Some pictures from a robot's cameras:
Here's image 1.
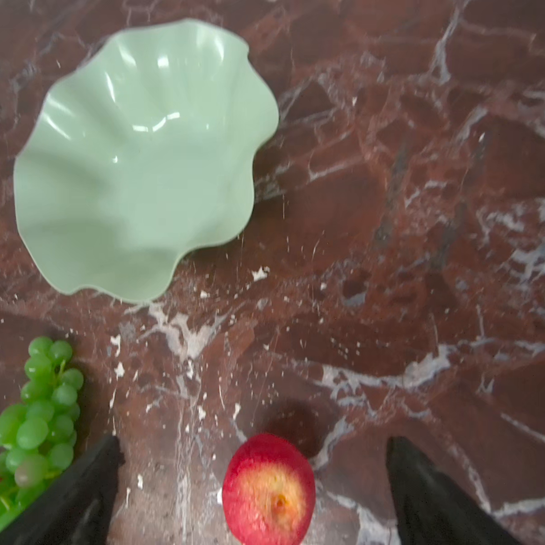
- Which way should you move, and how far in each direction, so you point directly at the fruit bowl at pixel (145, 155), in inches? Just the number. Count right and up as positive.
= -3.9, 1.9
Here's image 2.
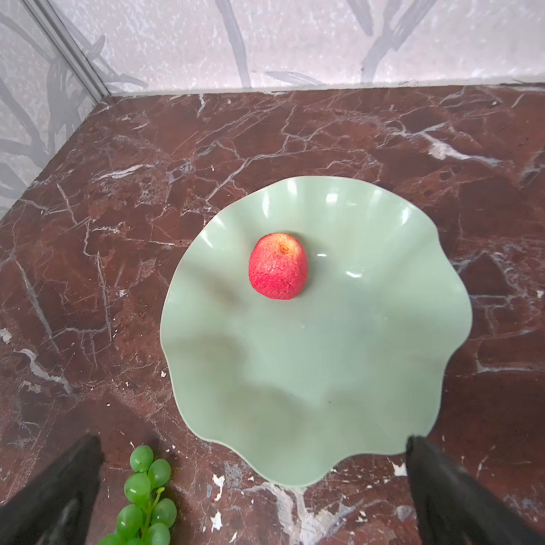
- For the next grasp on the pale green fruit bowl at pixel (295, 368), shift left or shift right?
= right
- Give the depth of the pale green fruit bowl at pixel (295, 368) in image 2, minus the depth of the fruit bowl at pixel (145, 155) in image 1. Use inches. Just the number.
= -1.7
